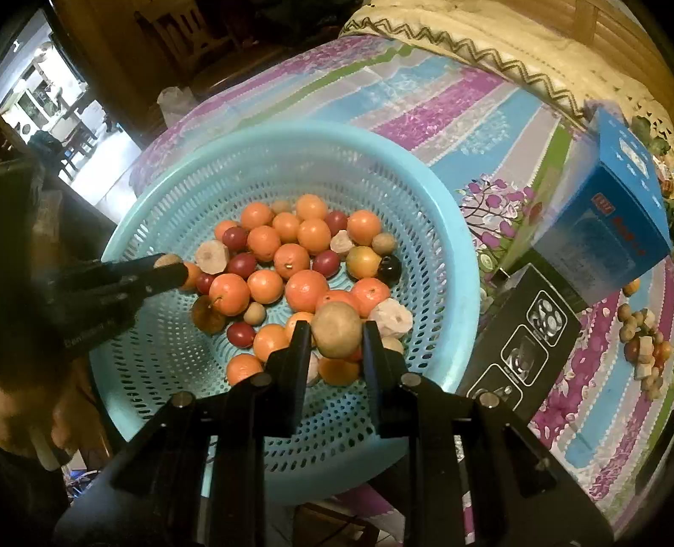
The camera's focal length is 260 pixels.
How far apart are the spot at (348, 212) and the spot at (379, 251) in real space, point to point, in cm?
The distance is about 7.1 cm.
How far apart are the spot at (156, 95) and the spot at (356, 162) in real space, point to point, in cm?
The distance is about 137.4 cm.
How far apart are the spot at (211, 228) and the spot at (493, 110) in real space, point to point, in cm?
The distance is about 55.0 cm.
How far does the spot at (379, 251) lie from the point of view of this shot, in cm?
That's 25.6 cm.
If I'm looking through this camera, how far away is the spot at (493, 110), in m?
Roughly 0.374 m.
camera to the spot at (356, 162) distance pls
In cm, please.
The spot at (356, 162) sits about 25.1 cm away.
